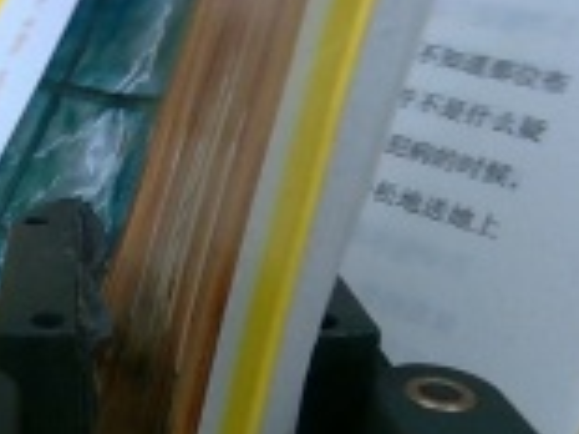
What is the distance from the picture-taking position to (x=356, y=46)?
0.079m

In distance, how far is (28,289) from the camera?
85mm

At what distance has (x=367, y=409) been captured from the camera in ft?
0.263

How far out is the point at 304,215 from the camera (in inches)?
2.97

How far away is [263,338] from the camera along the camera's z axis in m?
0.074
